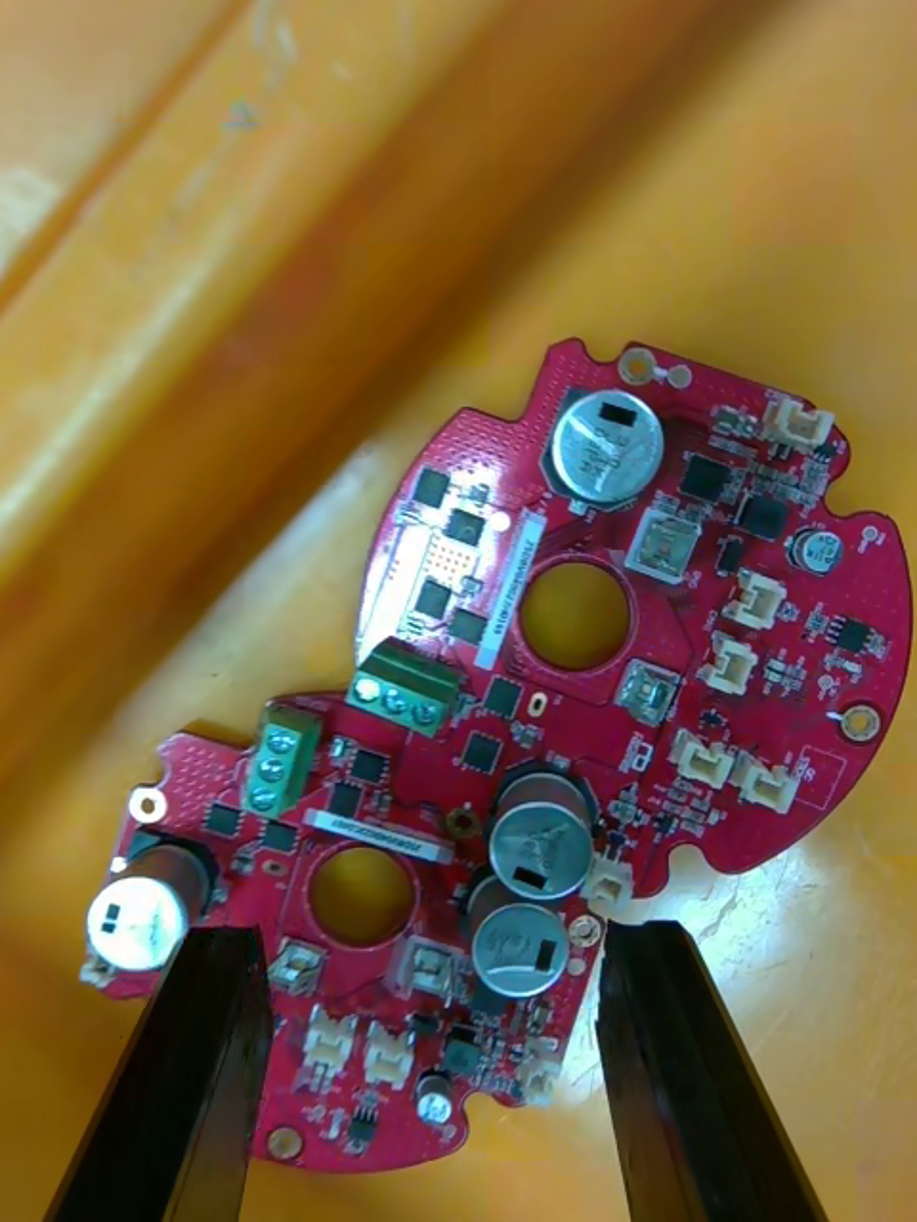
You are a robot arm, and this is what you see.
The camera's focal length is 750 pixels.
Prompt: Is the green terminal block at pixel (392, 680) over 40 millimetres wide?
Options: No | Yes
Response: No

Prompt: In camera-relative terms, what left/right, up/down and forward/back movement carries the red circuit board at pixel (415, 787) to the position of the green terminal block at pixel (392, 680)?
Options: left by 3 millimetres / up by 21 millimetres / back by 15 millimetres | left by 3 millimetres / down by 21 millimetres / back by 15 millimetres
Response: left by 3 millimetres / up by 21 millimetres / back by 15 millimetres

